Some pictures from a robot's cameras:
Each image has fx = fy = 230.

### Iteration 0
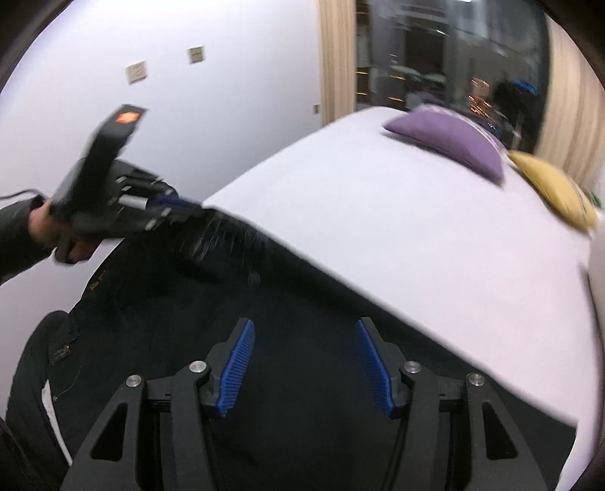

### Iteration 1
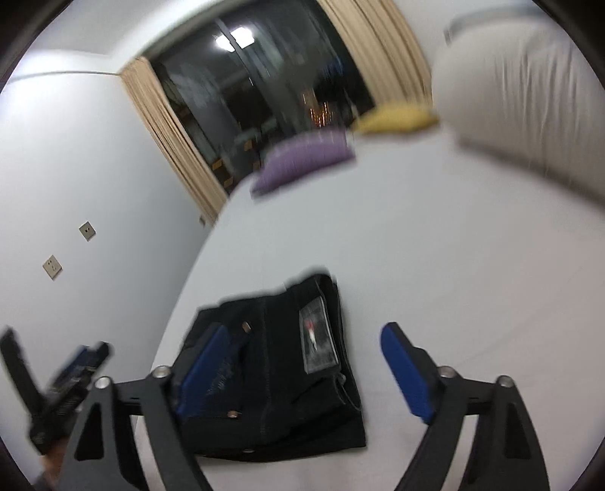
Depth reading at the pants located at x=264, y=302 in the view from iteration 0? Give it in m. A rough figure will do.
0.24m
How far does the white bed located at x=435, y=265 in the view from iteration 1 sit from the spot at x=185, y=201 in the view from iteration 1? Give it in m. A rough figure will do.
2.51m
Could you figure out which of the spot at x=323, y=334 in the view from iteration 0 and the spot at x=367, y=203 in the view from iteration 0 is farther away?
the spot at x=367, y=203 in the view from iteration 0
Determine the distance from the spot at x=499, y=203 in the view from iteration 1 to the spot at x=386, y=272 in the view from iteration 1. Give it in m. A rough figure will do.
0.25m
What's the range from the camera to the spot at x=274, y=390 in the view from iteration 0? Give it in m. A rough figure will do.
0.18m
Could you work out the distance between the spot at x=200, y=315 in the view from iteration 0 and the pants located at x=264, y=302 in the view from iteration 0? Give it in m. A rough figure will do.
0.07m
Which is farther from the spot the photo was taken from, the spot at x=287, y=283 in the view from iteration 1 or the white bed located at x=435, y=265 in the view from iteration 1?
the spot at x=287, y=283 in the view from iteration 1
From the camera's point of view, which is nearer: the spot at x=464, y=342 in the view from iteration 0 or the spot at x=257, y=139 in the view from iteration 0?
the spot at x=464, y=342 in the view from iteration 0
